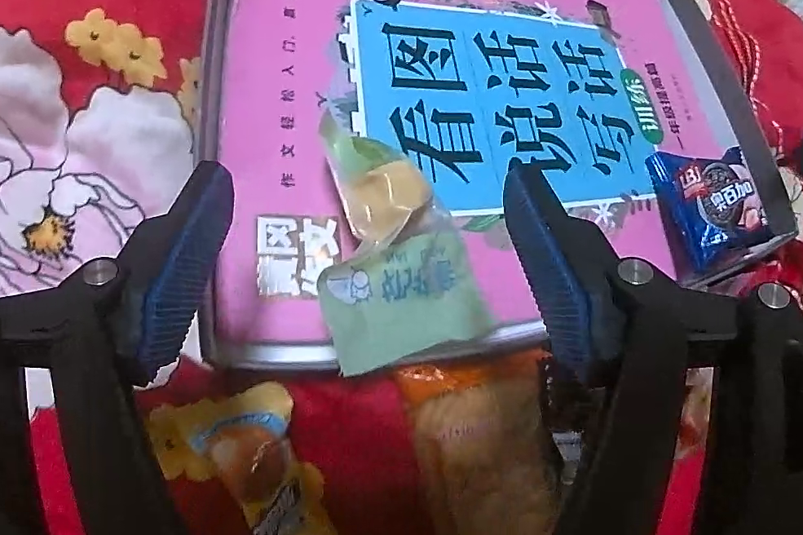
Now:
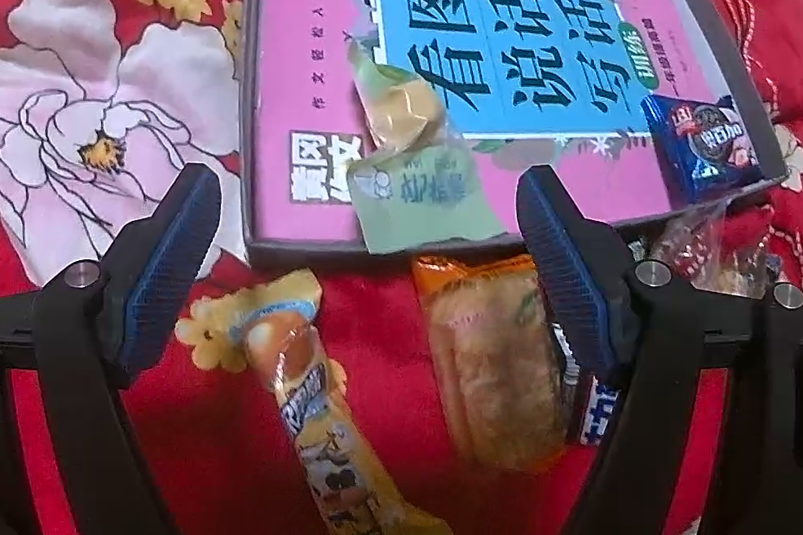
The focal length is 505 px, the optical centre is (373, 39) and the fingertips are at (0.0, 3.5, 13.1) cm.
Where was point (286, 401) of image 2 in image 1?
[256, 522]
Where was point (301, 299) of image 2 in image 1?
[269, 412]
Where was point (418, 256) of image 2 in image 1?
[401, 368]
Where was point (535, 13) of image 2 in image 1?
[531, 64]
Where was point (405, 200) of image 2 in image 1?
[387, 299]
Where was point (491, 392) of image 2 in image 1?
[482, 501]
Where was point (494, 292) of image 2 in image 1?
[486, 402]
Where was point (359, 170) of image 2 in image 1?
[334, 272]
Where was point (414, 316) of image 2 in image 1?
[397, 421]
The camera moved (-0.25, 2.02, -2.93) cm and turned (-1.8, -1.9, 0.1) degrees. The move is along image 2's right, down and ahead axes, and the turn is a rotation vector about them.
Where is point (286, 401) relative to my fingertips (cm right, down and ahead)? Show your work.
In image 1: (256, 522)
Lens distortion: too large to triangulate
Depth: about 12.0 cm
Right of the camera: about -2.6 cm
Down from the camera: about 10.7 cm
From the fingertips = (right, down, depth) - fingertips = (-2.6, 10.7, 12.0) - (0.0, 3.5, 13.1) = (-2.6, 7.2, -1.1) cm
Is that point where the fingertips would close? no
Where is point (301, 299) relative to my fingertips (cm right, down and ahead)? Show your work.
In image 1: (269, 412)
Lens distortion: too large to triangulate
Depth: about 15.0 cm
Right of the camera: about -2.4 cm
Down from the camera: about 8.6 cm
From the fingertips = (right, down, depth) - fingertips = (-2.4, 8.6, 15.0) - (0.0, 3.5, 13.1) = (-2.4, 5.1, 1.9) cm
Is that point where the fingertips would close? no
